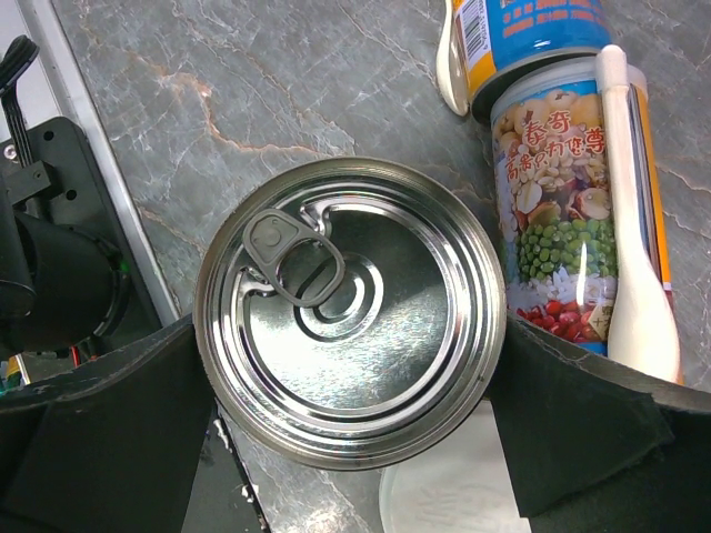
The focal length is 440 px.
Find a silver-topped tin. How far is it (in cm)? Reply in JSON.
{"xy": [351, 327], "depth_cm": 11.7}
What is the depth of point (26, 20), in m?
0.27
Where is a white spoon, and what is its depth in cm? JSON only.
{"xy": [642, 341], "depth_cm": 14.6}
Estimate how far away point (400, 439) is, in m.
0.11
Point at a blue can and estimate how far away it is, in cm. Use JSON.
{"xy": [509, 38], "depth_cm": 18.5}
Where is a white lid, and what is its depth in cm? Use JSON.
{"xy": [452, 489], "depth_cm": 20.5}
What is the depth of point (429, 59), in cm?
25.0
